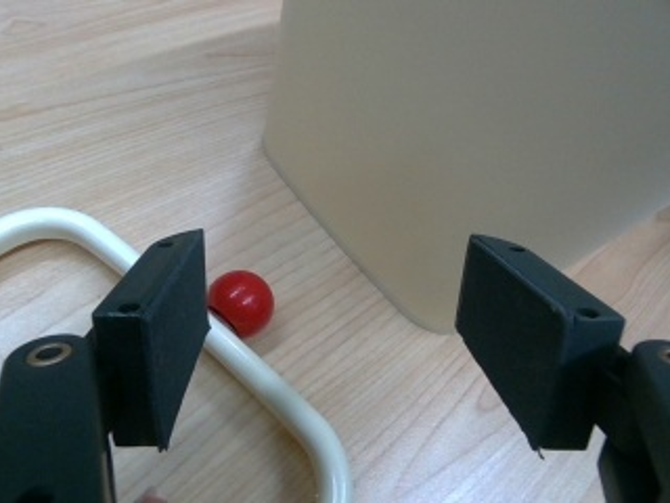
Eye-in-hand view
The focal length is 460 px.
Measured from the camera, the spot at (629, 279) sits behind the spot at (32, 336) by 102 mm.
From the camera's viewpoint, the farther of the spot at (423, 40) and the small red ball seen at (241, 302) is the small red ball seen at (241, 302).
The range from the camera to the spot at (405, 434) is 171 mm.
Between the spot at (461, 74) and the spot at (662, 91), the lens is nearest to the spot at (662, 91).
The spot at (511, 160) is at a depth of 133 mm.
